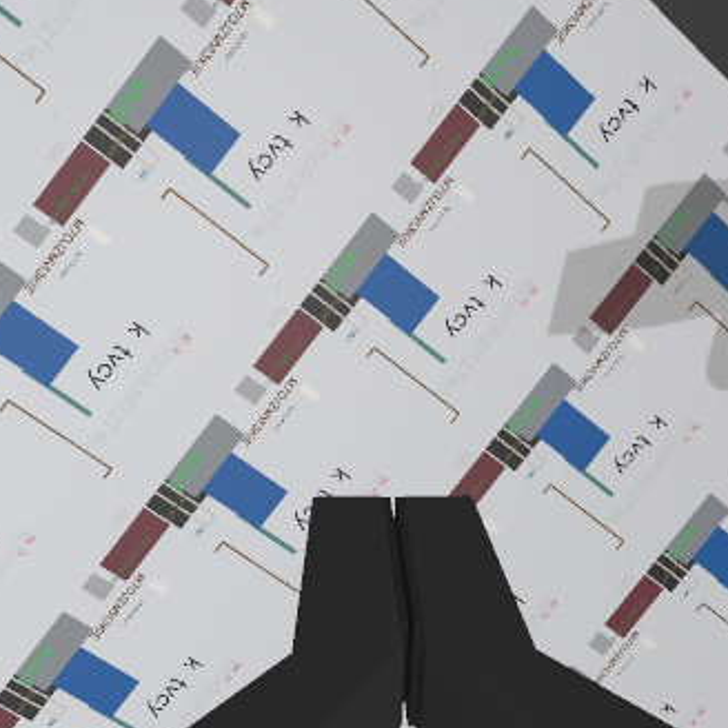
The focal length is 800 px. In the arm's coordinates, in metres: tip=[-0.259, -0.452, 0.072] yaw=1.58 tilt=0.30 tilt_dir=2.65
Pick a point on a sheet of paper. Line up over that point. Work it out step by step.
Sheet of paper: pixel (267, 263)
Spot straight below the gripper: (321, 424)
Error right in the image ≈ -0.012 m
Error up in the image ≈ 0.035 m
Image right, in the arm's axes = (cos(yaw), sin(yaw)) = (cos(1.58), sin(1.58)) = (-0.009, 1.000)
Image up, in the arm's axes = (-sin(yaw), cos(yaw)) = (-1.000, -0.009)
Move = error right × image right + error up × image up = -0.012 × (-0.009, 1.000) + 0.035 × (-1.000, -0.009) = (-0.035, -0.012) m
New position = tip + move = (-0.259, -0.452) + (-0.035, -0.012) = (-0.294, -0.464) m
Length of the move = √((-0.035)² + (-0.012)²) = 0.037 m
Already lined up (within 0.02 m)? 0.037 ≥ 0.02, so no
